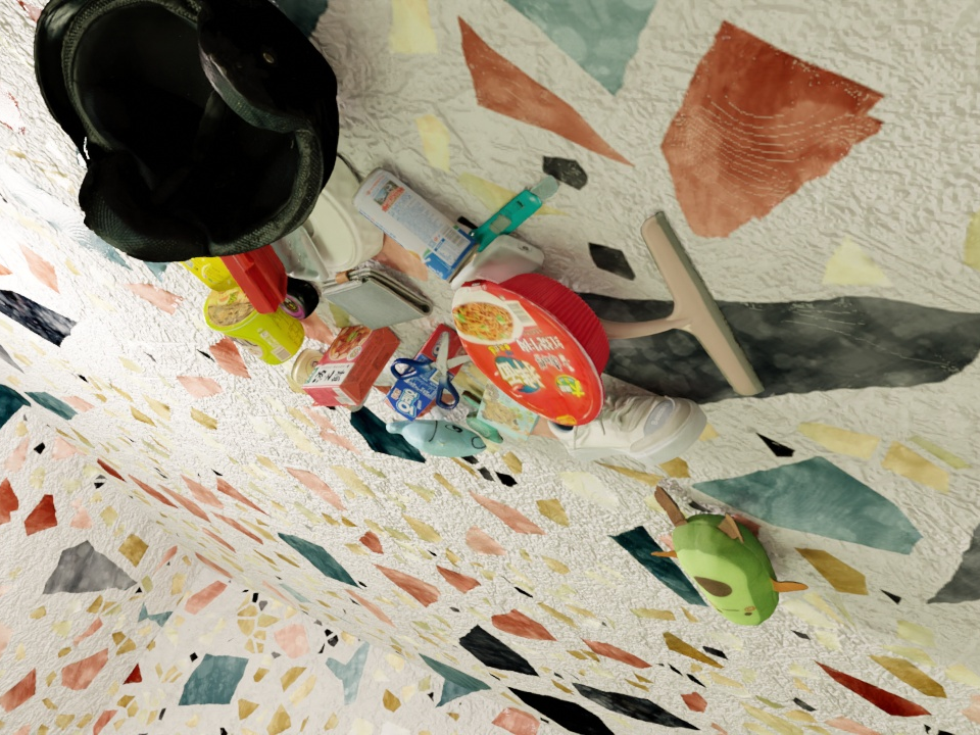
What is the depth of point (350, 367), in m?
1.275
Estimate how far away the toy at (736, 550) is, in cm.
122.4
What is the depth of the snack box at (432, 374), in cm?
126.4
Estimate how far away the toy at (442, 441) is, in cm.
135.6
